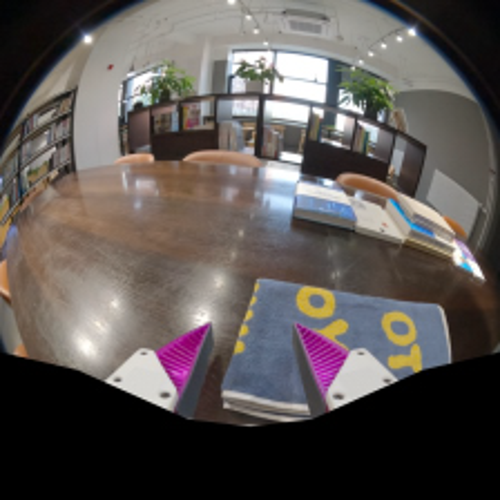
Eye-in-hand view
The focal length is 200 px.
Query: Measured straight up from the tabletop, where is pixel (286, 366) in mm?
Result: approx. 17mm
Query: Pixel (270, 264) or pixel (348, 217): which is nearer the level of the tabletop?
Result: pixel (270, 264)
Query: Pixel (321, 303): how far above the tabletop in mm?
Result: approx. 17mm
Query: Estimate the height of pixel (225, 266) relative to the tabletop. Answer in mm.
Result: approx. 0mm
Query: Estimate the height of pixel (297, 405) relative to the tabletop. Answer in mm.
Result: approx. 18mm
